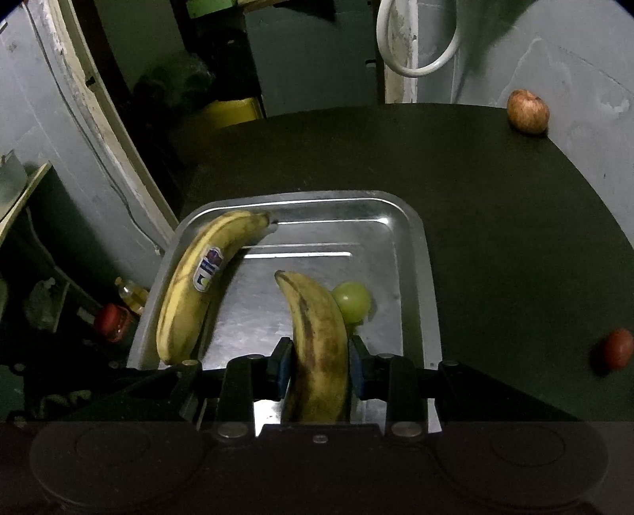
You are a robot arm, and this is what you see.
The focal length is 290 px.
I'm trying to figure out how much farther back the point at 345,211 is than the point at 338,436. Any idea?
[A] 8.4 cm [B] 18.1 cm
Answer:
B
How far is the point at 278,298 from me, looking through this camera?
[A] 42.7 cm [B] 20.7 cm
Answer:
B
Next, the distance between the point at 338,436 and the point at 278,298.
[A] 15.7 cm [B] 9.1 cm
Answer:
A
